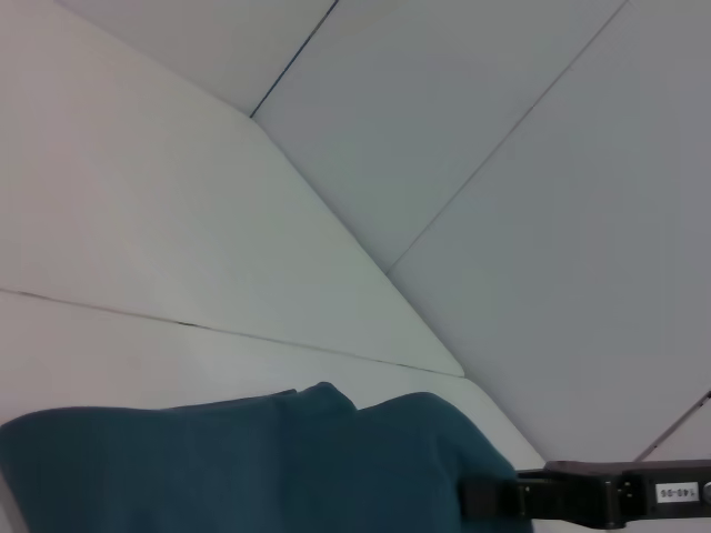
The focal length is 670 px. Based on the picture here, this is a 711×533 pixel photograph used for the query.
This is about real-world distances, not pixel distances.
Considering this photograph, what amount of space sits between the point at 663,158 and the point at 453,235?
0.856 feet

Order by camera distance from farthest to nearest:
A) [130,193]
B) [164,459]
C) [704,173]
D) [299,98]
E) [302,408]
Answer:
[299,98] → [704,173] → [130,193] → [302,408] → [164,459]

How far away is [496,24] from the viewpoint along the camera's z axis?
89.9cm

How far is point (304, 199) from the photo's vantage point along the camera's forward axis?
0.951m

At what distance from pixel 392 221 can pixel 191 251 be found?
45.0 centimetres

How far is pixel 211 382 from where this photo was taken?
409 millimetres

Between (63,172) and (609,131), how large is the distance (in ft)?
1.974

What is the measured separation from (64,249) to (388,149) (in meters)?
0.624

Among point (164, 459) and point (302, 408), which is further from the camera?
point (302, 408)

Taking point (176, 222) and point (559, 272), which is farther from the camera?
point (559, 272)

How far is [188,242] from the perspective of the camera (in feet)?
1.807

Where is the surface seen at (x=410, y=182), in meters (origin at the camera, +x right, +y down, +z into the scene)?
(0.087, -0.123, 0.942)

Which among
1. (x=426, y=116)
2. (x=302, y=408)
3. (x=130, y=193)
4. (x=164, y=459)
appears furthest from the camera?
(x=426, y=116)

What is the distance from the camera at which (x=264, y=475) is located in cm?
36.9

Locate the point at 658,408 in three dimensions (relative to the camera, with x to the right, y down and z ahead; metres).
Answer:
(0.328, 0.146, 0.724)

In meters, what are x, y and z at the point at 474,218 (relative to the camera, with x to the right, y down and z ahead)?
(0.164, -0.068, 0.877)

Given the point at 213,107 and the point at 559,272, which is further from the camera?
the point at 213,107

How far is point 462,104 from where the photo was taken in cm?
91.2

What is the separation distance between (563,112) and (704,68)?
15.5 centimetres

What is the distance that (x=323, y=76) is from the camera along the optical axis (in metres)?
1.057

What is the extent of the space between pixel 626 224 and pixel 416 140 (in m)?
0.309

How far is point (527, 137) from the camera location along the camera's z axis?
2.805ft

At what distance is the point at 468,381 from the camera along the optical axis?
801mm
